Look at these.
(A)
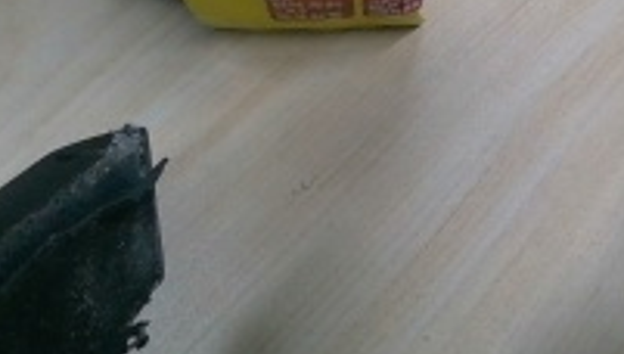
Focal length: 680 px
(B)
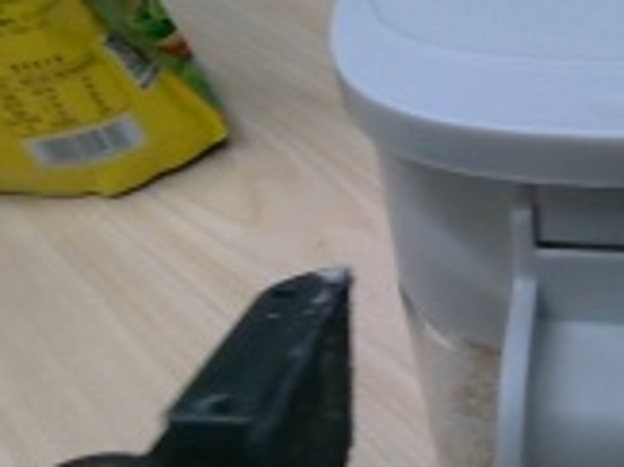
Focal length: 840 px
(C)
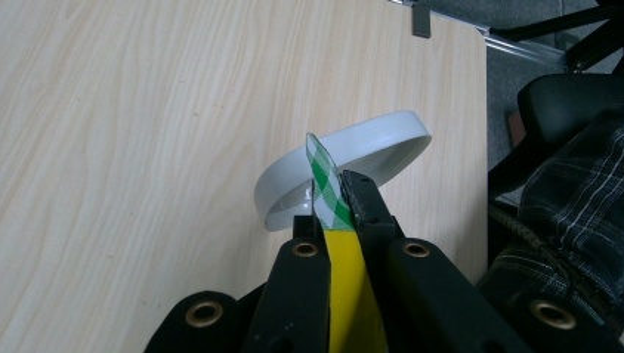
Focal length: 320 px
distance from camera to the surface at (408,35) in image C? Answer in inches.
About 14.2 inches
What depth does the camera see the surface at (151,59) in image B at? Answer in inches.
About 10.9 inches
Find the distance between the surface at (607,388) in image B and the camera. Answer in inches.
About 3.3 inches
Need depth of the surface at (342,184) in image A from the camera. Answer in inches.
About 5.3 inches
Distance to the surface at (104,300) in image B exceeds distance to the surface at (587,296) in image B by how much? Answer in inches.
About 6.4 inches
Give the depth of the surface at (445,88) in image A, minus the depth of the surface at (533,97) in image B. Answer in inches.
1.7 inches
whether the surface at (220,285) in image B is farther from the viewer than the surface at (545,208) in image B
Yes
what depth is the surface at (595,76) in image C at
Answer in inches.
About 13.6 inches
